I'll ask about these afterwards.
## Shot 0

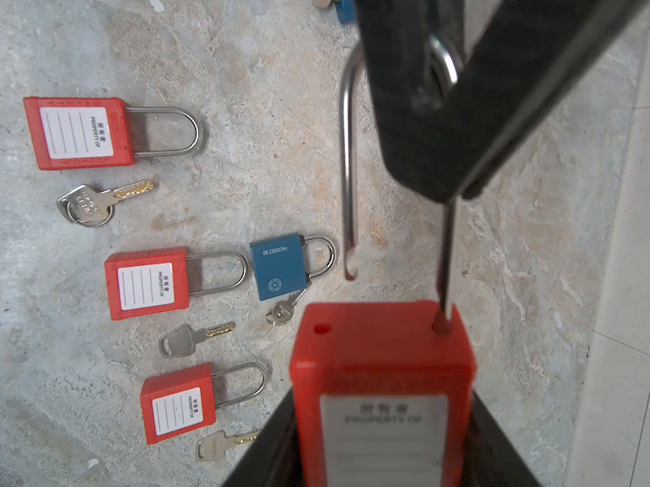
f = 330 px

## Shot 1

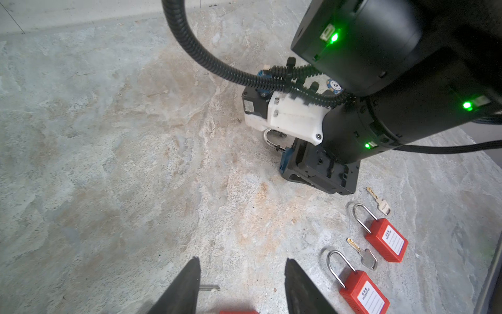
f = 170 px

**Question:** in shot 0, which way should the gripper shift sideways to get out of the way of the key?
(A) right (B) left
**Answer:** A

